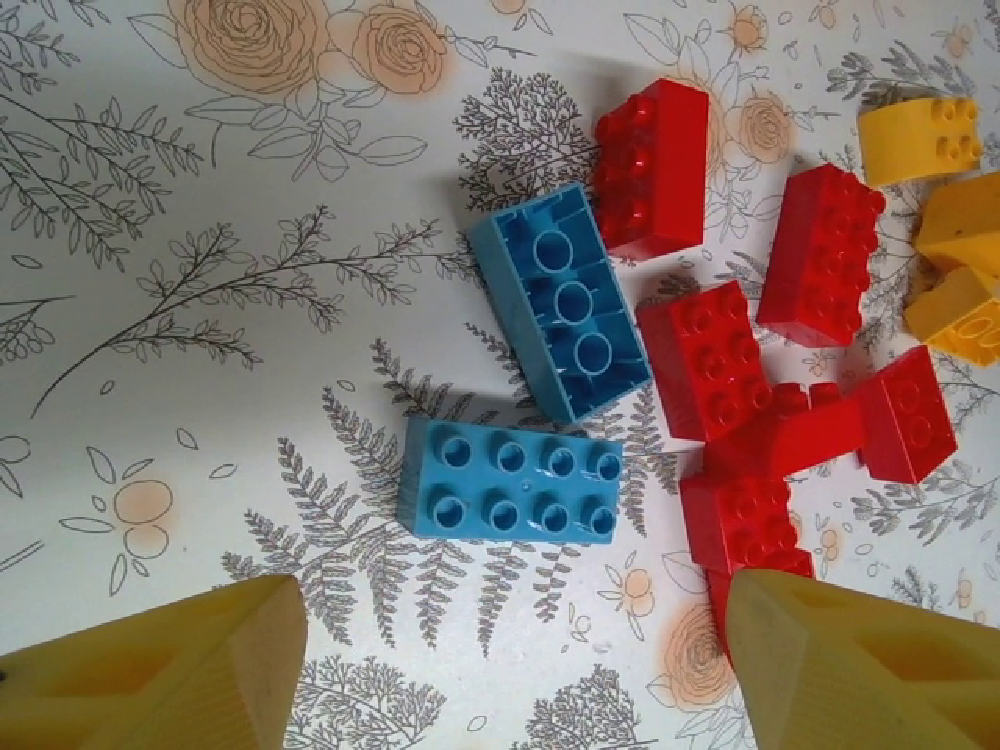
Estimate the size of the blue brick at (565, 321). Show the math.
Real size ≈ 6.4 cm
Edges: (521, 204), (599, 409)
Size in pixels = √((599 − 521)² + (409 − 204)²) = 219 px
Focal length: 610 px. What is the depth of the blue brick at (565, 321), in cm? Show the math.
Depth = focal length × real size ÷ size in pixels = 610 × 6.4 ÷ 219 = 17.8 cm
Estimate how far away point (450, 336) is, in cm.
18.6
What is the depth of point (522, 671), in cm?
19.4
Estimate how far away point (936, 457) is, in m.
0.246
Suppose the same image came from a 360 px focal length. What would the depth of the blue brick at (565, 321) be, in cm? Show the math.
Depth = focal length × real size ÷ size in pixels = 360 × 6.4 ÷ 219 = 10.5 cm
